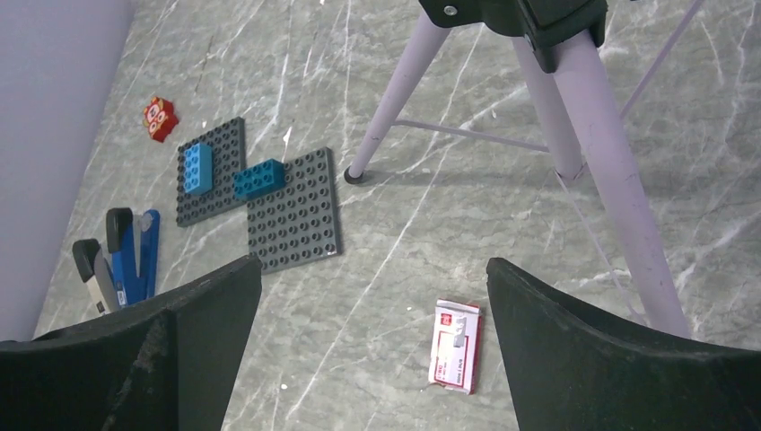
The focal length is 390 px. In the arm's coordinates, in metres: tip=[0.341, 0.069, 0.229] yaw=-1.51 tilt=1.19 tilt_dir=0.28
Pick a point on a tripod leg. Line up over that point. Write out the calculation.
Tripod leg: pixel (585, 89)
Where the gripper would land: (502, 293)
Offset right in the image ≈ 0.080 m
Offset up in the image ≈ 0.045 m
Image right, in the arm's axes = (cos(yaw), sin(yaw)) = (cos(-1.51), sin(-1.51)) = (0.061, -0.998)
Image up, in the arm's axes = (-sin(yaw), cos(yaw)) = (0.998, 0.061)
Move = offset right × image right + offset up × image up = 0.080 × (0.061, -0.998) + 0.045 × (0.998, 0.061) = (0.050, -0.077) m
New position = tip + move = (0.341, 0.069) + (0.050, -0.077) = (0.391, -0.008) m
Distance to move = √(0.050² + (-0.077)²) = 0.092 m
Already lined up (within 0.02 m)? 0.092 ≥ 0.02, so no
